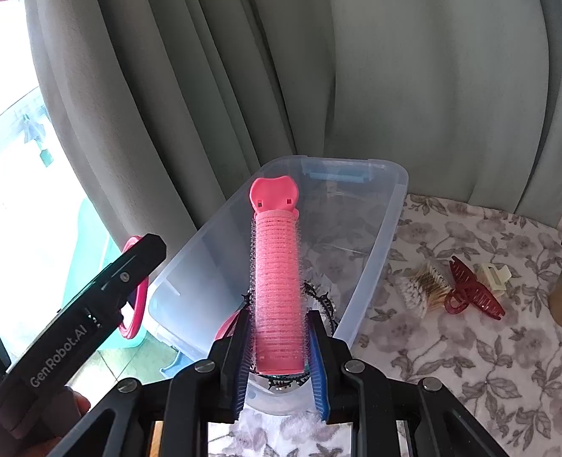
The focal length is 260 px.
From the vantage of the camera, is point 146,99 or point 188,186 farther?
point 188,186

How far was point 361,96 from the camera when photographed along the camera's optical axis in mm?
374

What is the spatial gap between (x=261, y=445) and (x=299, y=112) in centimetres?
53.2

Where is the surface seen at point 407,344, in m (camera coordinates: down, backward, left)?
(0.145, -0.277, -0.163)

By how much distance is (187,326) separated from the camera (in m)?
0.276

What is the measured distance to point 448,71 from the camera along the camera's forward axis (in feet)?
0.891

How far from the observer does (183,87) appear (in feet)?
0.970

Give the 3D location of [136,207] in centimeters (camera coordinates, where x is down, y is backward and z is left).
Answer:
(-2.5, -24.4, 15.4)

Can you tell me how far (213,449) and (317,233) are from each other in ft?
1.270

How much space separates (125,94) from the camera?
7.96 inches

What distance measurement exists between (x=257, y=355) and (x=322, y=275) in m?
0.304

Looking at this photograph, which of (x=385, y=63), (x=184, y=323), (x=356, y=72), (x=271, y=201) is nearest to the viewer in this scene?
(x=271, y=201)

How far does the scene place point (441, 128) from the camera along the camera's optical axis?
1.127 ft

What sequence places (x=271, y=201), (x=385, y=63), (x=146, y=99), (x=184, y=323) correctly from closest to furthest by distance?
(x=271, y=201), (x=146, y=99), (x=184, y=323), (x=385, y=63)

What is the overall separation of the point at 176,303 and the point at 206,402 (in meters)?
0.227

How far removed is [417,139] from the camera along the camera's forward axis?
0.380 meters

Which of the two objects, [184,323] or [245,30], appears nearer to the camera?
[184,323]

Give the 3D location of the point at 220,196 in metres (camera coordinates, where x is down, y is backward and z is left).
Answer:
(-0.045, -0.350, 0.083)

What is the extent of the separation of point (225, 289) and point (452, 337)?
0.314 metres

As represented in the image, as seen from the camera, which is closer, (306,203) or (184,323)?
(184,323)

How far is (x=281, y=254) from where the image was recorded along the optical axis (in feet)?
0.421

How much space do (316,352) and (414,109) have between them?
40.3 centimetres

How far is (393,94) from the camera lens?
1.119 feet
